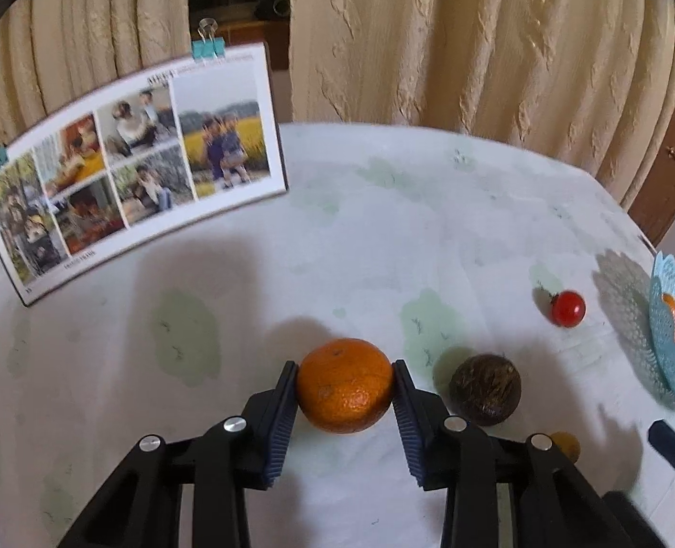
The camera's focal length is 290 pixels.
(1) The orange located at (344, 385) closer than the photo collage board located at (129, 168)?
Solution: yes
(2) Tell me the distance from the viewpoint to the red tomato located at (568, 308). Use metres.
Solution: about 0.16 metres
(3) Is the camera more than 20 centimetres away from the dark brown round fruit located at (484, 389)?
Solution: no
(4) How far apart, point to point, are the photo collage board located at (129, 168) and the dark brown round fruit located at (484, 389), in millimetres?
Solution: about 283 millimetres
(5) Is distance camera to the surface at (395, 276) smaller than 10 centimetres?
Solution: no
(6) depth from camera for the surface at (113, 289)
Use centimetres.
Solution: about 18 centimetres
